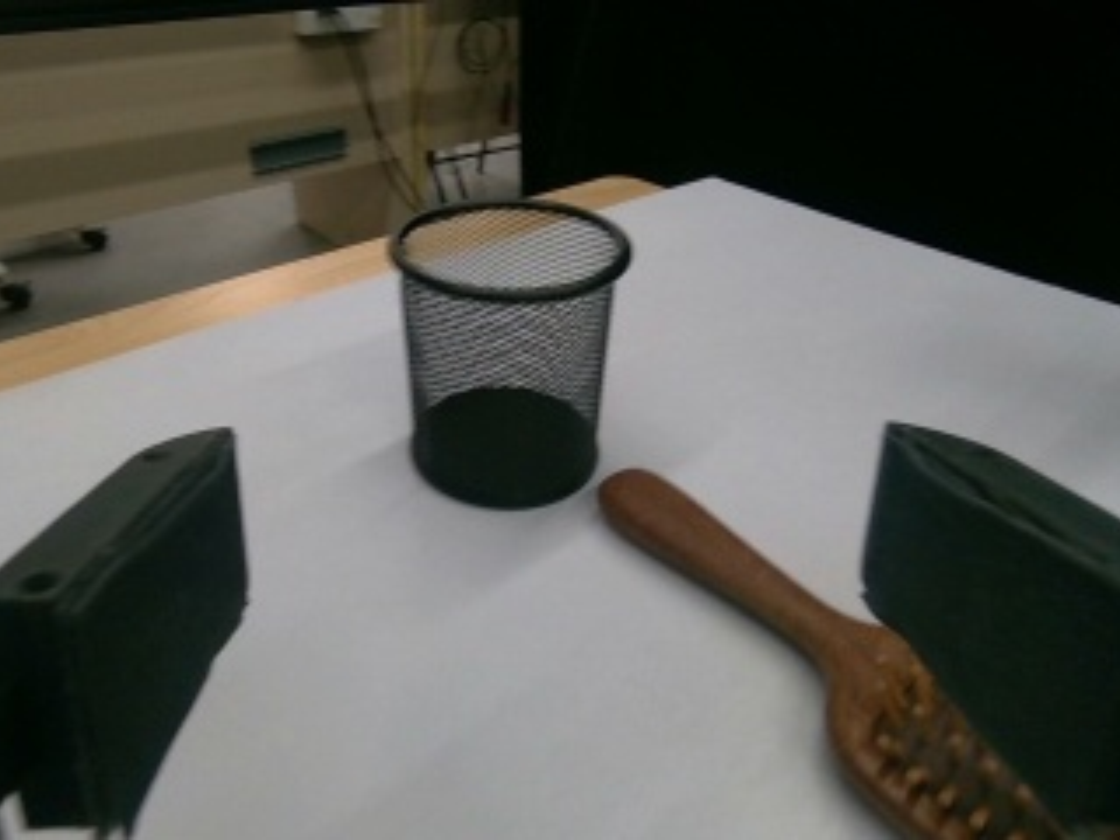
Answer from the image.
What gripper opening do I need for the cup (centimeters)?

From the image, the width of the cup is estimated at 7 centimeters.

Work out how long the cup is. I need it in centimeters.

The maximum extent of the cup is roughly 12 centimeters.

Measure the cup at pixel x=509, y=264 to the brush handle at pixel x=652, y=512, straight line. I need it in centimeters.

Straight-line distance, the cup at pixel x=509, y=264 to the brush handle at pixel x=652, y=512: 12 centimeters.

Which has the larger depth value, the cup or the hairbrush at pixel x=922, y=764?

Of the cup and the hairbrush at pixel x=922, y=764, the one farther from the camera is the cup.

